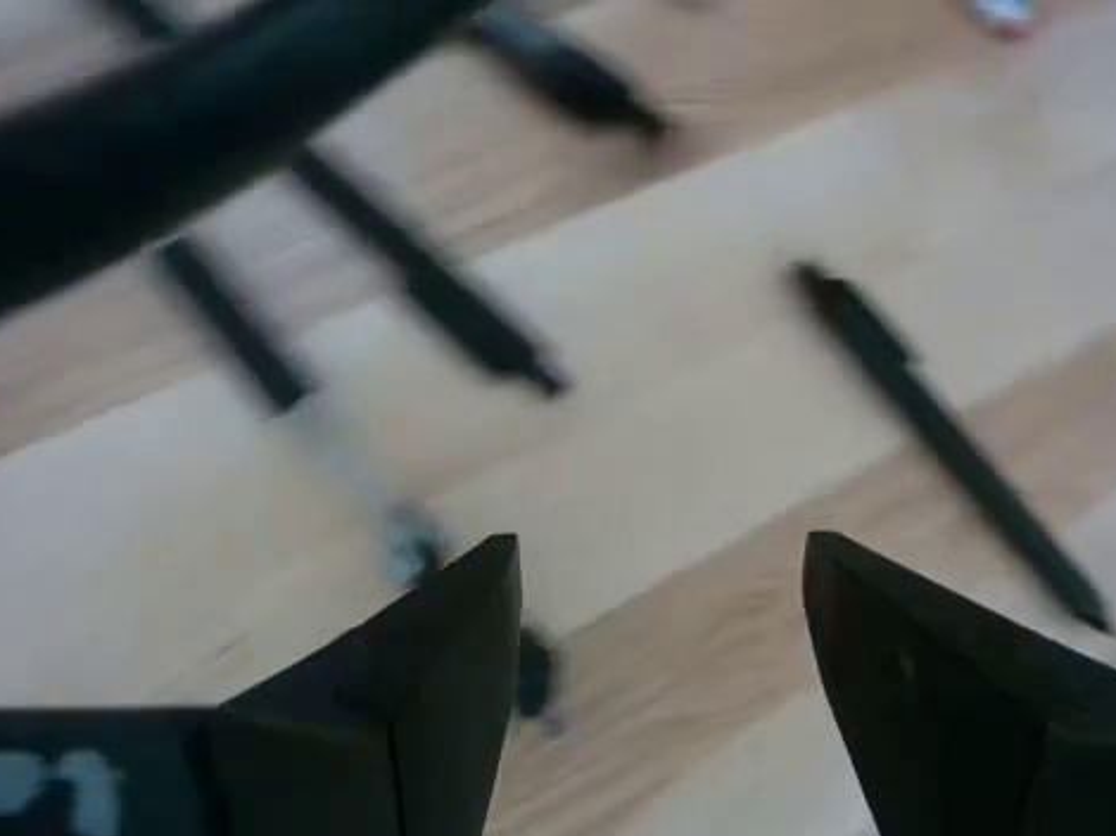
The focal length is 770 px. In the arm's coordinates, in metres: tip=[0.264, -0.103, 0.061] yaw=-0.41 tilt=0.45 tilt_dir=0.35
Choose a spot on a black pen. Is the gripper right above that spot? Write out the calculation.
Black pen: at (837, 305)
Going straight down, the gripper lands at: (536, 501)
Offset right in the image ≈ 0.078 m
Offset up in the image ≈ 0.049 m
Image right, in the arm's axes = (cos(yaw), sin(yaw)) = (cos(-0.41), sin(-0.41)) = (0.917, -0.399)
Image up, in the arm's axes = (-sin(yaw), cos(yaw)) = (0.399, 0.917)
Move = offset right · image right + offset up · image up = 0.078 · (0.917, -0.399) + 0.049 · (0.399, 0.917) = (0.091, 0.014) m
Target = tip + move = (0.264, -0.103) + (0.091, 0.014) = (0.355, -0.089) m
Distance to move = √(0.091² + 0.014²) = 0.092 m
Lined up (within 0.02 m)? 0.092 ≥ 0.02, so no
